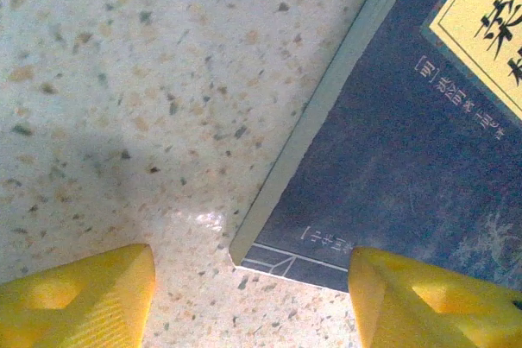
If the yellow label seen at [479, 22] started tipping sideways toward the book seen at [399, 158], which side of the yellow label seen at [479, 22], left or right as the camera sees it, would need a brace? Left.
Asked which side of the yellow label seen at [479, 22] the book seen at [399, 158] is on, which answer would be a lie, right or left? Right.
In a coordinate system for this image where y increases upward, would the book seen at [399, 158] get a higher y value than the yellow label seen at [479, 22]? No.
